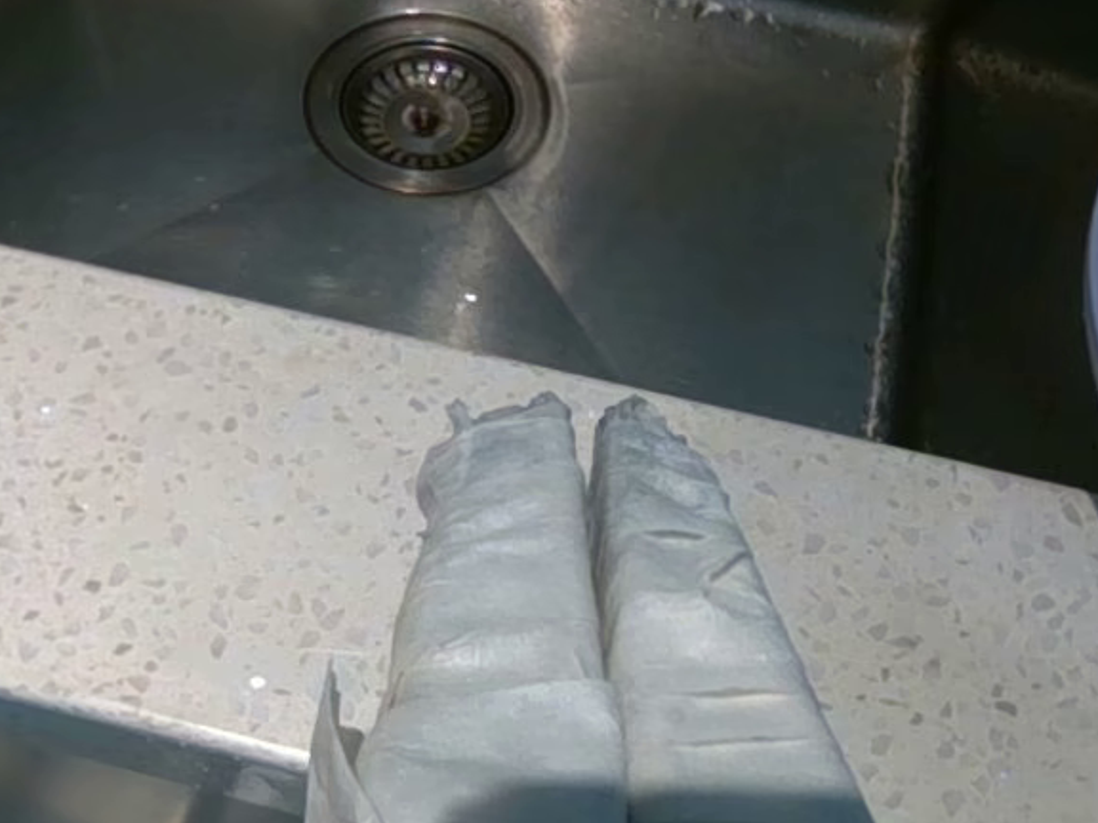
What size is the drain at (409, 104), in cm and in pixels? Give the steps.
Actual size ≈ 12.3 cm
Endpoints: (305, 104), (546, 104)
Size in pixels = 546 - 305 = 241 px
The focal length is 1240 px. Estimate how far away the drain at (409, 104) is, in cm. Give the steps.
Distance = focal length * actual size / size in pixels = 1240 * 12.3 / 241 = 63.3 cm
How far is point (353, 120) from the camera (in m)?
0.625
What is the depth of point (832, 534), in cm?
25.3
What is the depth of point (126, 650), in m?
0.241
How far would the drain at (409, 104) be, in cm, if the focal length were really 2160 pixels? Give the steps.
Distance = focal length * actual size / size in pixels = 2160 * 12.3 / 241 = 110.2 cm
